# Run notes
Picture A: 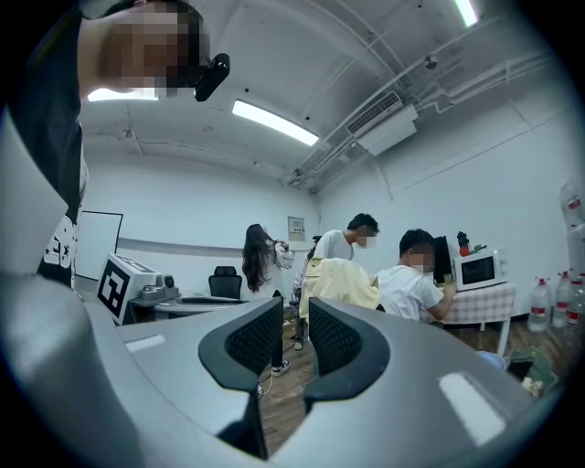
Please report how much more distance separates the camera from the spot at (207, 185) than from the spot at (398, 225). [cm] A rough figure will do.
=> Roughly 39 cm farther from the camera.
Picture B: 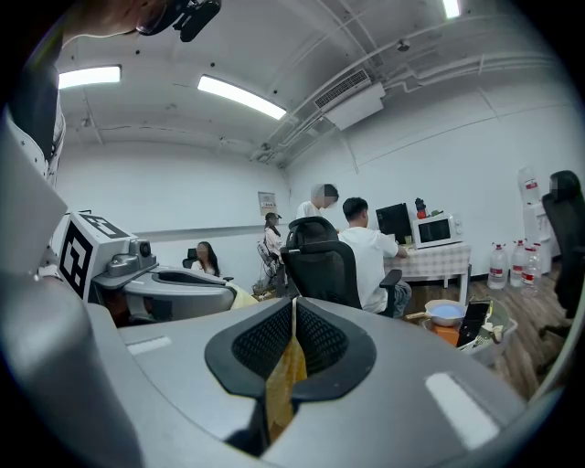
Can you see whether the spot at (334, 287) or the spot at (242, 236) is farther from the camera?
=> Looks like the spot at (242, 236).
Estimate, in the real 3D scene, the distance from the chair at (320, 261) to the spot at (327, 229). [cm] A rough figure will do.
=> That's roughly 16 cm.
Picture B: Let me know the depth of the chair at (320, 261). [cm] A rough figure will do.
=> 66 cm, roughly.
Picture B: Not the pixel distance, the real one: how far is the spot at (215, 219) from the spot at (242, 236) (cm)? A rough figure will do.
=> Roughly 62 cm in a straight line.
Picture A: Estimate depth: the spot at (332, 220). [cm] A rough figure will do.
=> It's about 316 cm away.
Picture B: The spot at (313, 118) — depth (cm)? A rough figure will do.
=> Looks like 213 cm.
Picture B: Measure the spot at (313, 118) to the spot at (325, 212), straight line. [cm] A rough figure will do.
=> Best guess: 187 cm.
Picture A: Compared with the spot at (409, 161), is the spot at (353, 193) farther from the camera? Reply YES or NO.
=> YES
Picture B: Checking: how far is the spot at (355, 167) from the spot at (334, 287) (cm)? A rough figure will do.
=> Just about 235 cm.
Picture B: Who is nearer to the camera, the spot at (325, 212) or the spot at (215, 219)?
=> The spot at (215, 219) is in front.
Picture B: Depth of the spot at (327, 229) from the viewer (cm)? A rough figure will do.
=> Depth: 63 cm.
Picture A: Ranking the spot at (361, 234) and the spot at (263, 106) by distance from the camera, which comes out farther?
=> The spot at (263, 106) sits farther back.
